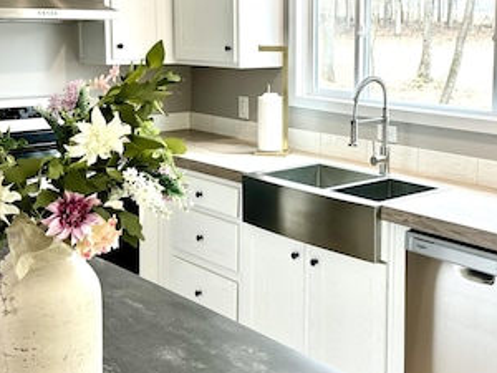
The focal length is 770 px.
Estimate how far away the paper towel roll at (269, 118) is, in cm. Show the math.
Opposite edges: (270, 91), (270, 152)
Actual span ≈ 29.8 cm
Span in the image = 152 − 91 = 61 px
Depth = focal length × actual span ÷ span in the image = 770 × 29.8 ÷ 61 = 376.2 cm
